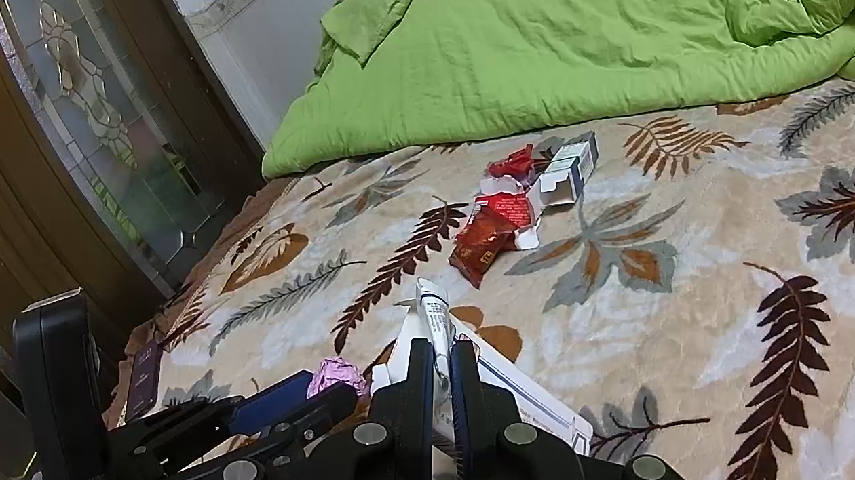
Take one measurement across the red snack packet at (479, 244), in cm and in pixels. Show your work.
Actual span ≈ 4.0 cm
Edge pixels: (461, 231), (495, 256)
Span in pixels = sqrt((495 - 461)^2 + (256 - 231)^2) = 42 px
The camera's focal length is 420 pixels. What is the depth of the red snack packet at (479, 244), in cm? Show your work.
Depth = focal length * actual span / span in pixels = 420 * 4.0 / 42 = 40.0 cm
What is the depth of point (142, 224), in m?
0.92
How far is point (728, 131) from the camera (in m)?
0.39
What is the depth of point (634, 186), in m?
0.40
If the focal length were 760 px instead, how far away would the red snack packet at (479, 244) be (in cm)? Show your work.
Depth = focal length * actual span / span in pixels = 760 * 4.0 / 42 = 72.4 cm
